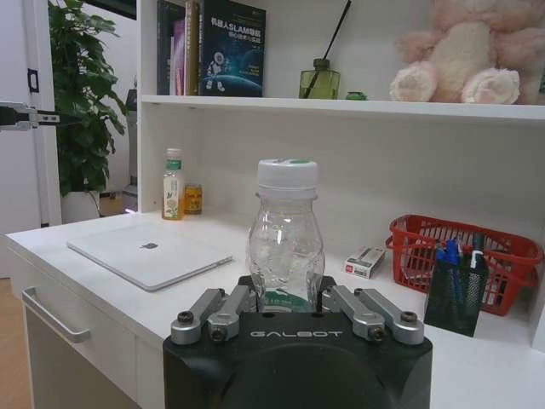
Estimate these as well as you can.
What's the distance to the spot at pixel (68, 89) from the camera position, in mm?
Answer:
I'd estimate 2427mm.
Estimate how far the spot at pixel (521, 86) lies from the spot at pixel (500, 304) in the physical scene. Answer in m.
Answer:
~0.375m
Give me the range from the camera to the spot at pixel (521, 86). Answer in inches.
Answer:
Its depth is about 22.3in.
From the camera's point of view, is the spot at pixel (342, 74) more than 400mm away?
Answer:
yes
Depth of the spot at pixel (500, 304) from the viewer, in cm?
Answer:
Estimated at 56.7cm.
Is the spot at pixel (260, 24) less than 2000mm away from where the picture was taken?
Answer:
yes
